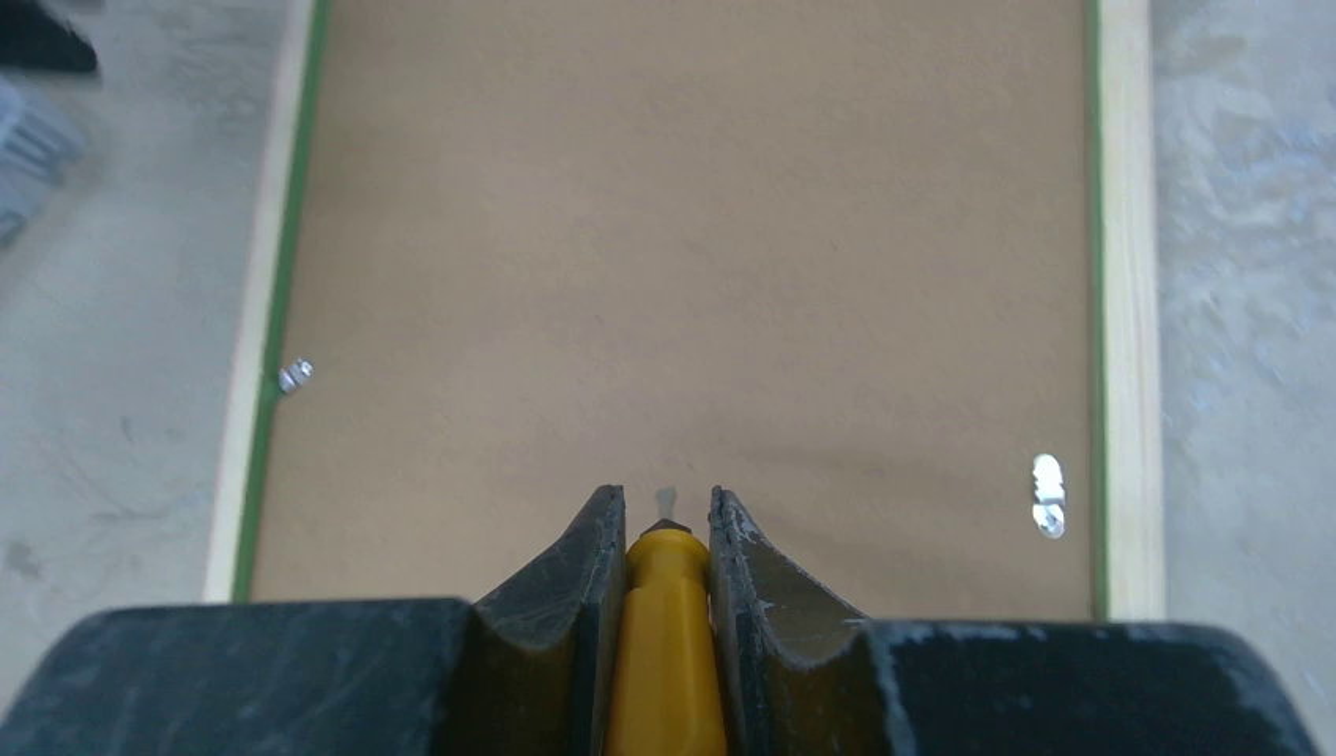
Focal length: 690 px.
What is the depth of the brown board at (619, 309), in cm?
26.9
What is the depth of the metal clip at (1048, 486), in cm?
22.4
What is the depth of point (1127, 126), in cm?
23.3
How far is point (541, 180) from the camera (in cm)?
26.8
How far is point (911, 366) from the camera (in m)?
0.237
